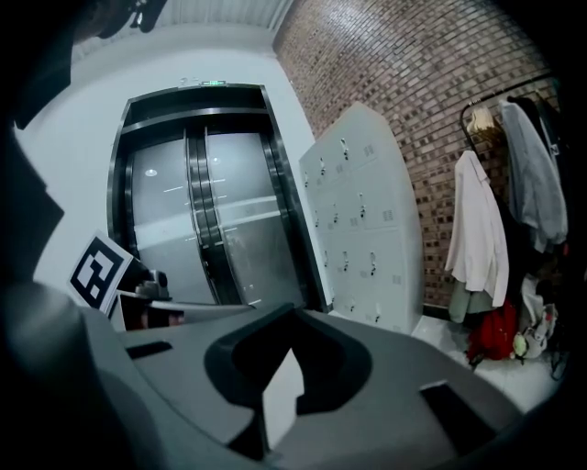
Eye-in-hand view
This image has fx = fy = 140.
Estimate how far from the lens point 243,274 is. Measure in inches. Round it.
around 54 in
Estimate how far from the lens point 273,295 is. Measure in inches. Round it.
around 58 in
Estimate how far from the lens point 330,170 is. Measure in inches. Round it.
around 44 in
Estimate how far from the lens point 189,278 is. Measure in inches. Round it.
around 43 in
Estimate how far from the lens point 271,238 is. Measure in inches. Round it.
around 61 in
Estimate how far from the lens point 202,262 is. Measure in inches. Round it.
around 46 in
